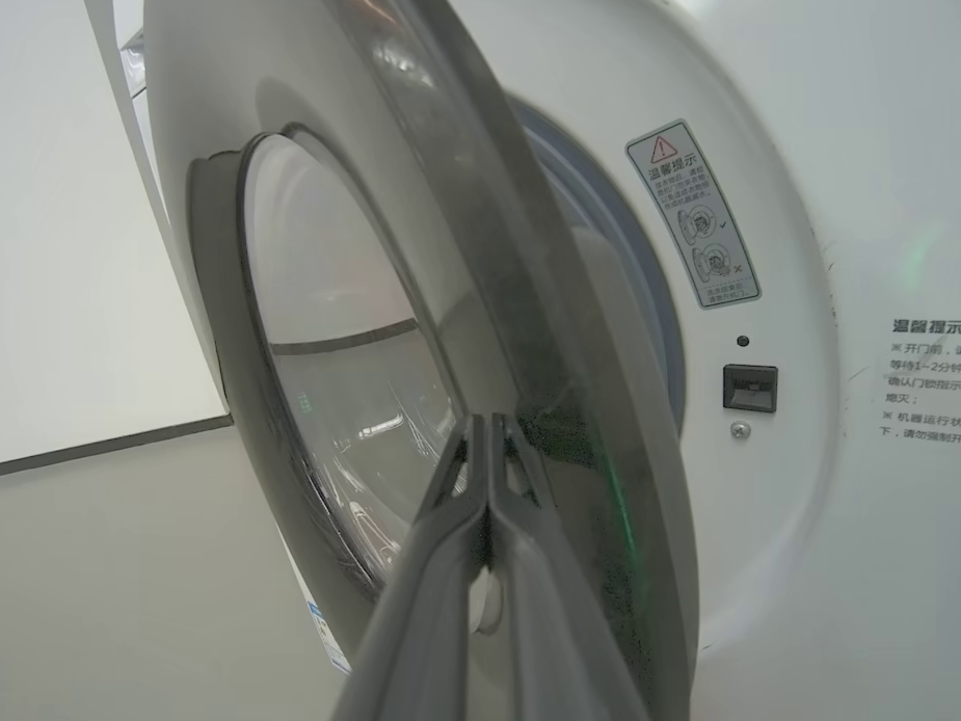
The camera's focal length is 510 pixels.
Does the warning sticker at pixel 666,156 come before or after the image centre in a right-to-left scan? Before
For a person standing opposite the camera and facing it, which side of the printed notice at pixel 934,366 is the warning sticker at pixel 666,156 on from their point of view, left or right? Right
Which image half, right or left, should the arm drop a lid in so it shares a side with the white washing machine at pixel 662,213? Right
